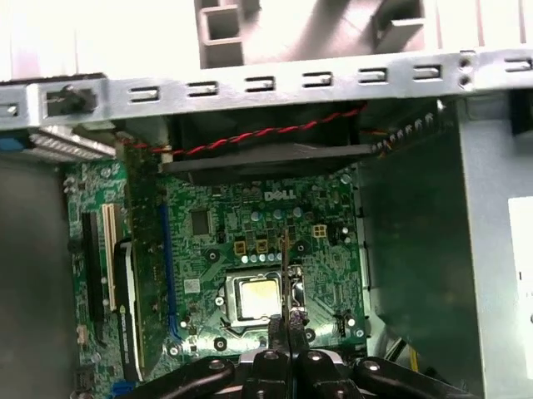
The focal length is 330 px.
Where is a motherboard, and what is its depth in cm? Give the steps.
Location: (196, 251)
Edges: (74, 276), (358, 258)
Size in pixels = √((358 - 74)² + (276 - 258)²) = 285 px
Physical size ≈ 24.2 cm
Distance from the camera = focal length · physical size / size in pixels = 330 · 24.2 / 285 = 28.0 cm
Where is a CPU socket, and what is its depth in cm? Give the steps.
Location: (252, 290)
Edges: (251, 269), (254, 325)
Size in pixels = √((254 - 251)² + (325 - 269)²) = 56 px
Physical size ≈ 4.7 cm
Distance from the camera = focal length · physical size / size in pixels = 330 · 4.7 / 56 = 27.7 cm
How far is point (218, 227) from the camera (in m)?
0.281
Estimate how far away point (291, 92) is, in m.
0.126
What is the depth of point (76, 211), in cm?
27.8
